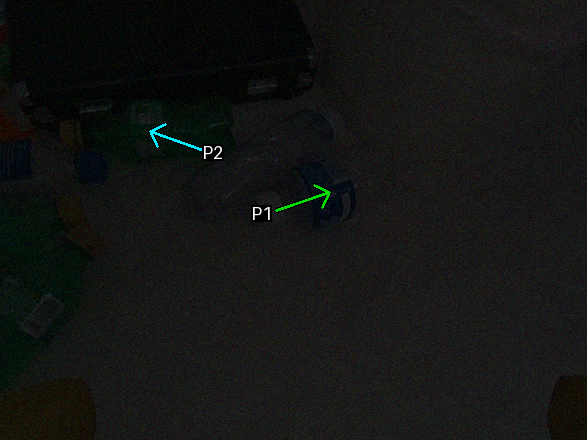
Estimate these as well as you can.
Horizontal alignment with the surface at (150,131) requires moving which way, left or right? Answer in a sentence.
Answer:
In the photo, the surface at (150,131) is found to the left of the gripper.
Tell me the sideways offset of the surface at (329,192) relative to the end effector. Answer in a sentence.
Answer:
The sideways correction needed to align the end effector with the surface at (329,192) is 12mm right.
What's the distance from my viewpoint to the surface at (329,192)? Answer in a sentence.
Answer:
The distance from the camera to the surface at (329,192) is 420mm.
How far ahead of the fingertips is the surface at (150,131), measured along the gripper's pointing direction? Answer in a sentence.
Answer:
For the fingertips to be even with the surface at (150,131), the arm must advance 352mm.
